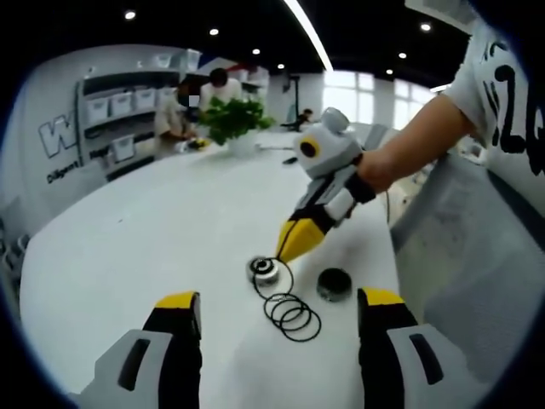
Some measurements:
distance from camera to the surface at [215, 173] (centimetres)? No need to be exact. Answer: 62cm
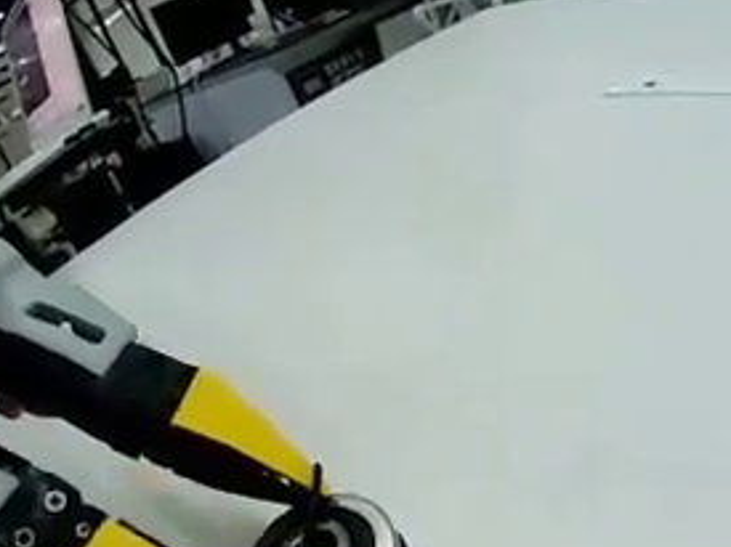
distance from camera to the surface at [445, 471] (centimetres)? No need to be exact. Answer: 17cm
